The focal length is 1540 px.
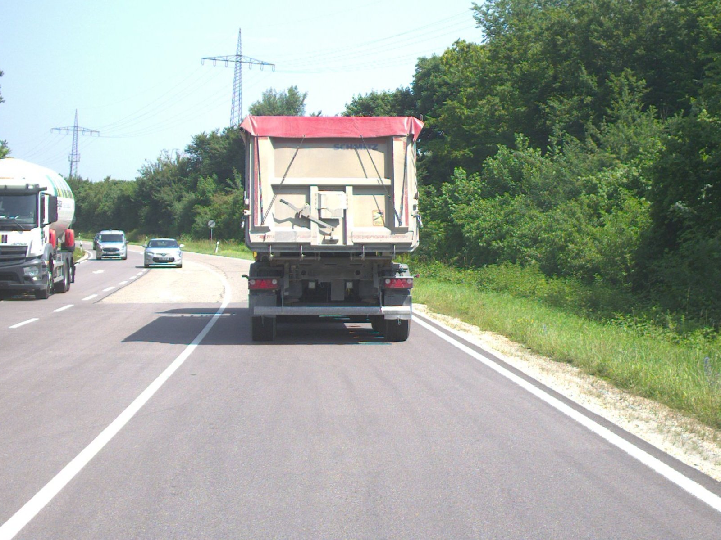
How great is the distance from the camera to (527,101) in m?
72.9

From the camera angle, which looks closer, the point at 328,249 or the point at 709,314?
the point at 328,249

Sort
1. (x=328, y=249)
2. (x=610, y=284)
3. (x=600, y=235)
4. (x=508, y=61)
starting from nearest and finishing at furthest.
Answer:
(x=328, y=249), (x=610, y=284), (x=600, y=235), (x=508, y=61)

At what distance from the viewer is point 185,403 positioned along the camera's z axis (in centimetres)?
1436

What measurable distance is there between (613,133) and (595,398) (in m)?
40.3

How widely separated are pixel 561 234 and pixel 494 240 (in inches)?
418

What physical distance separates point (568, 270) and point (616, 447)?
32302 millimetres

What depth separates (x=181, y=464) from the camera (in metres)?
10.6

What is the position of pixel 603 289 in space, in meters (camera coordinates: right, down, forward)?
(5.38, 0.42, 34.15)

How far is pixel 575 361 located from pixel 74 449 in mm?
10762

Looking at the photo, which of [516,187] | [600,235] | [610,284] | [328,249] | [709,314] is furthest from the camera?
[516,187]

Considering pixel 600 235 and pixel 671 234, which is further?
pixel 600 235

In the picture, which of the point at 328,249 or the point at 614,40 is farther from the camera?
the point at 614,40

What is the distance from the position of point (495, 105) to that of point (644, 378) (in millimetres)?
49385

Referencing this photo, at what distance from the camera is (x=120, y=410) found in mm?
13941

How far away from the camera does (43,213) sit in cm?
3998

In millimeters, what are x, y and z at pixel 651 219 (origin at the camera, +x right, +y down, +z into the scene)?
(7000, -1201, 37055)

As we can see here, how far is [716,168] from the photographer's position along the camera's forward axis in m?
33.7

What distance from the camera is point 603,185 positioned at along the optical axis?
1735 inches

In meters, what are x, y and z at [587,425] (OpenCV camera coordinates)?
(1.90, 1.29, 12.93)

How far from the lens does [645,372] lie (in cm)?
1708

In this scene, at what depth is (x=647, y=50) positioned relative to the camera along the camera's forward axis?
62.0m

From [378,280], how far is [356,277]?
0.34 m
